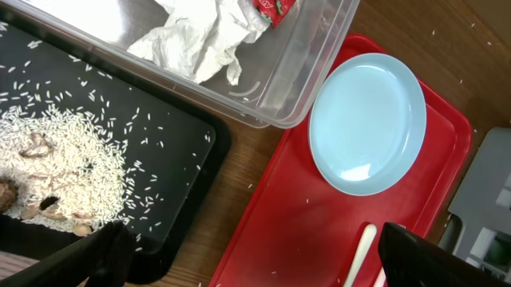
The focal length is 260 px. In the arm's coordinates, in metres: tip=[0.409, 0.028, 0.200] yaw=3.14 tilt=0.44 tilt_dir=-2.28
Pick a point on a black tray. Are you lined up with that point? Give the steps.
Black tray: at (196, 135)
Going straight down, the gripper lands at: (201, 151)
Gap right in the picture: about -0.006 m
Gap up in the picture: about 0.019 m
Picture right, in the arm's axes = (cos(yaw), sin(yaw)) = (cos(3.14), sin(3.14)) = (-1.000, 0.002)
Picture up, in the arm's axes = (-sin(yaw), cos(yaw)) = (-0.002, -1.000)
Move = gap right * picture right + gap up * picture up = -0.006 * (-1.000, 0.002) + 0.019 * (-0.002, -1.000) = (0.006, -0.019) m
New position = tip + move = (0.409, 0.028) + (0.006, -0.019) = (0.415, 0.009) m
Distance to move = sqrt(0.006^2 + (-0.019)^2) = 0.01992 m
Lined up (within 0.02 m)? 0.01992 < 0.02, so yes
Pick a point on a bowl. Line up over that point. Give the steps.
Bowl: at (368, 116)
Going straight down, the gripper lands at: (201, 151)
Gap right in the picture: about 0.224 m
Gap up in the picture: about 0.039 m
Picture right, in the arm's axes = (cos(yaw), sin(yaw)) = (cos(3.14), sin(3.14)) = (-1.000, 0.002)
Picture up, in the arm's axes = (-sin(yaw), cos(yaw)) = (-0.002, -1.000)
Move = gap right * picture right + gap up * picture up = 0.224 * (-1.000, 0.002) + 0.039 * (-0.002, -1.000) = (-0.224, -0.039) m
New position = tip + move = (0.409, 0.028) + (-0.224, -0.039) = (0.185, -0.011) m
Distance to move = sqrt((-0.224)^2 + (-0.039)^2) = 0.227 m
Lined up to begin with (within 0.02 m)? 0.227 >= 0.02, so no
